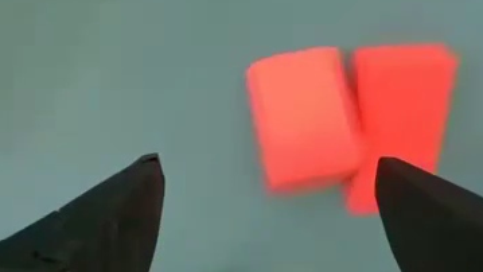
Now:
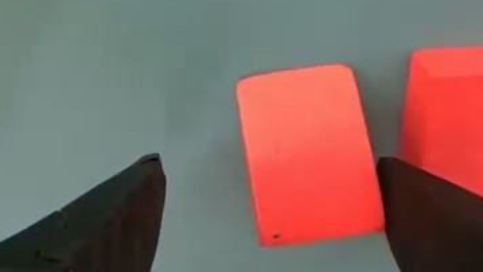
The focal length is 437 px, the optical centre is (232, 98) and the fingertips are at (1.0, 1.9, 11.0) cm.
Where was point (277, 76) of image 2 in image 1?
[283, 57]
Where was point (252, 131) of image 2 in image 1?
[262, 105]
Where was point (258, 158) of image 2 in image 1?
[267, 129]
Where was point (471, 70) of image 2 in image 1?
[399, 59]
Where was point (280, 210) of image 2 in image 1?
[285, 172]
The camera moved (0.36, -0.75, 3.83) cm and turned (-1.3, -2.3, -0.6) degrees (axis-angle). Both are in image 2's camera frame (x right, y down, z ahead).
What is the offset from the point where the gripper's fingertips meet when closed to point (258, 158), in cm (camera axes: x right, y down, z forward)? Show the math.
Match in image 1: (267, 129)
Lens distortion: small
Corrected for the turn = (267, 129) rotated by (1.3, 2.3, 0.6) degrees = (284, 120)
Disparity in y = 120 - 158 = -38 px
Pixels from centre = 120 - 98 = 22 px
Depth = (focal length * move down - pixels from centre * move ahead) / disparity = (437 * (-0.75) - 22 * 3.83) / (-38) = (-327.75 - 84.26) / (-38) = -412.01 / (-38) = 10.8 cm
Right of the camera = (x - centre x) * depth / focal length = (258 - 232) * 10.8 / 437 = 0.6 cm
Down from the camera = (y - centre y) * depth / focal length = (158 - 98) * 10.8 / 437 = 1.5 cm
Offset = (right, down, depth) - fingertips = (0.6, 1.5, 10.8) - (1.0, 1.9, 11.0) = (-0.4, -0.4, -0.2) cm
Would closing now pinch that exact spot? yes
